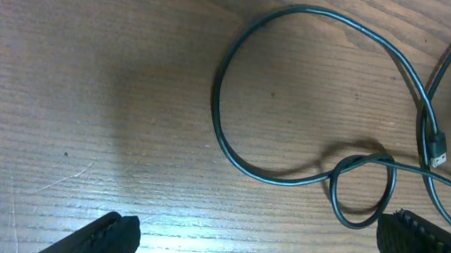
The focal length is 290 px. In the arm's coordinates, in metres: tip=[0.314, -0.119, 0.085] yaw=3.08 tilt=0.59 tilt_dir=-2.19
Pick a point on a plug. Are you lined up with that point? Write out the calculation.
Plug: pixel (437, 143)
Going straight down, the gripper lands at: (207, 185)
Error right in the picture ≈ 0.178 m
Error up in the picture ≈ 0.026 m
Picture right, in the arm's axes = (cos(yaw), sin(yaw)) = (cos(3.08), sin(3.08)) = (-0.998, 0.062)
Picture up, in the arm's axes = (-sin(yaw), cos(yaw)) = (-0.062, -0.998)
Move = error right × picture right + error up × picture up = 0.178 × (-0.998, 0.062) + 0.026 × (-0.062, -0.998) = (-0.179, -0.015) m
Goal = tip + move = (0.314, -0.119) + (-0.179, -0.015) = (0.135, -0.134) m
Length of the move = √((-0.179)² + (-0.015)²) = 0.180 m
Lined up (within 0.02 m)? 0.180 ≥ 0.02, so no
